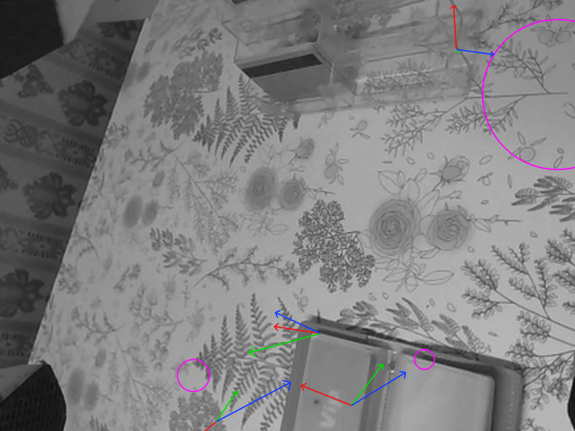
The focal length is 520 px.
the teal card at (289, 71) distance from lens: 40.7 cm
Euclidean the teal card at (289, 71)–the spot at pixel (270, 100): 7.7 cm
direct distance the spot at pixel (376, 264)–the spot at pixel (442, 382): 9.2 cm
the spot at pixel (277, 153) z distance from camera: 45.7 cm
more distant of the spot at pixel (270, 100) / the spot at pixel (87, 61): the spot at pixel (87, 61)
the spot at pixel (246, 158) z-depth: 48.5 cm
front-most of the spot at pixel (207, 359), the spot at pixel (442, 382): the spot at pixel (442, 382)
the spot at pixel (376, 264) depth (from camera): 35.5 cm
